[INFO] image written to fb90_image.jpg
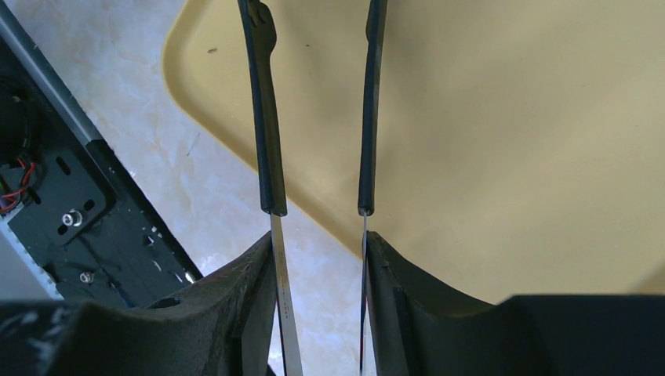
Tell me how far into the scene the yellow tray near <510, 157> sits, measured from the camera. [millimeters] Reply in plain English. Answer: Close to 189 mm.
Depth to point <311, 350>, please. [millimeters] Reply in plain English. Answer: 249 mm from the camera.
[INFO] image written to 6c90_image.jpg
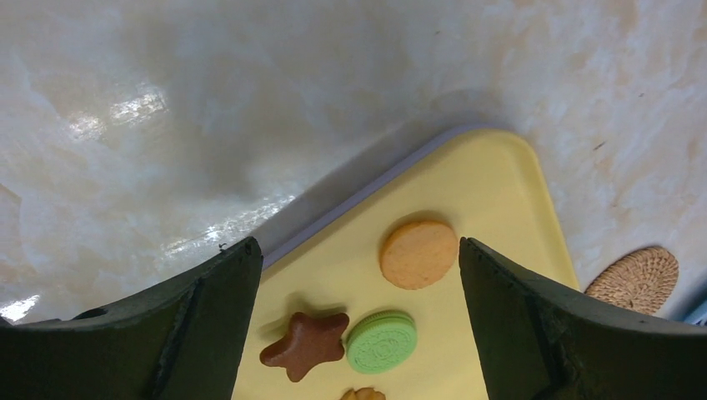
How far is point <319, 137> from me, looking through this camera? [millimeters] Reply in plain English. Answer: It's 161 mm away.
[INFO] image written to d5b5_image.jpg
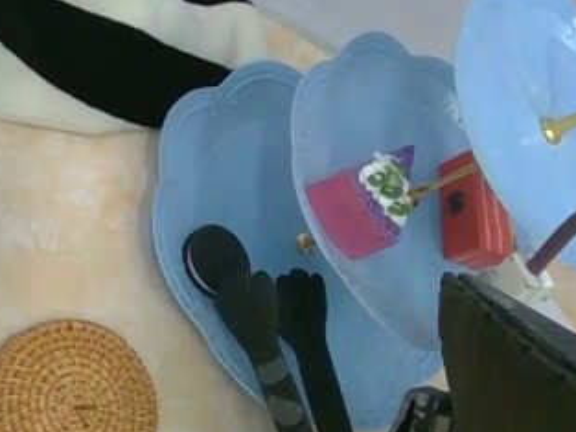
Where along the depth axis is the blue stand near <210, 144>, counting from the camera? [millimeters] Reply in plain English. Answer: Looks like 528 mm.
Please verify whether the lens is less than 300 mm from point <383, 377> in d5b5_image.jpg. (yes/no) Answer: No.
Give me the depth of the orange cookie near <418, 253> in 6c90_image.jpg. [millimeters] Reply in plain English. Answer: The depth is 192 mm.
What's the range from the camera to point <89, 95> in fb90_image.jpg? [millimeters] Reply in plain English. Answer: Close to 250 mm.
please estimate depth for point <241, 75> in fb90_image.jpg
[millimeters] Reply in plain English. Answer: Approximately 212 mm.
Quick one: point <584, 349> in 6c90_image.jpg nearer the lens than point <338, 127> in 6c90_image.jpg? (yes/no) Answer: Yes.
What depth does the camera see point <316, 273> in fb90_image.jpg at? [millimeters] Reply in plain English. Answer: Point <316, 273> in fb90_image.jpg sits about 237 mm away.
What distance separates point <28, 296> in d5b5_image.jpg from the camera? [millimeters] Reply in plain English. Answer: Roughly 422 mm.
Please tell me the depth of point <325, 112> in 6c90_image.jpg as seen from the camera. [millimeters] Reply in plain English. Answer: Depth: 157 mm.
